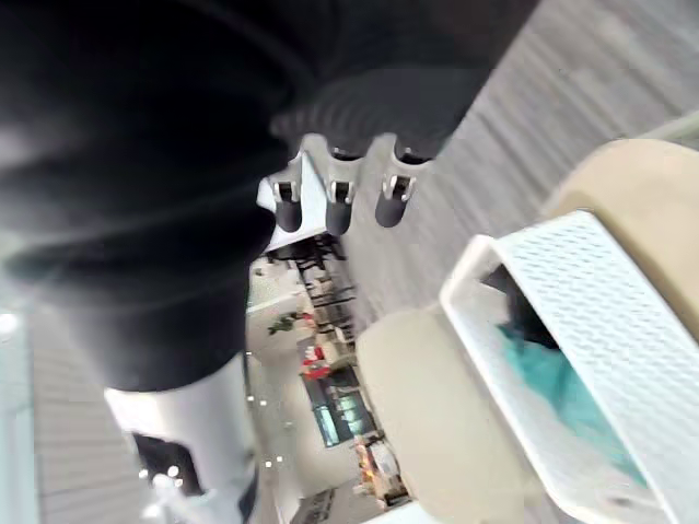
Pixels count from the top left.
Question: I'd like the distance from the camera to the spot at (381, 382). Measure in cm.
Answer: Measured from the camera, the spot at (381, 382) is 64.6 centimetres away.

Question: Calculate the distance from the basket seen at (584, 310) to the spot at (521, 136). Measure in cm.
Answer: The Euclidean distance from the basket seen at (584, 310) to the spot at (521, 136) measures 83.4 centimetres.

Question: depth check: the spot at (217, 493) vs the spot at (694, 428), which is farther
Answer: Of the pair the spot at (217, 493) and the spot at (694, 428), the one farther out is the spot at (694, 428).

